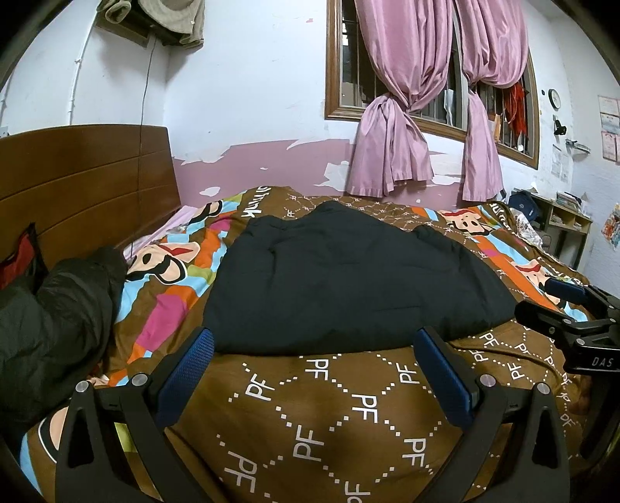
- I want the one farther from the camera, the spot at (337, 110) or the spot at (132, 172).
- The spot at (337, 110)
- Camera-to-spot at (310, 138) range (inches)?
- Approx. 44.2in
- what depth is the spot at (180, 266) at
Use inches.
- Approx. 21.8in
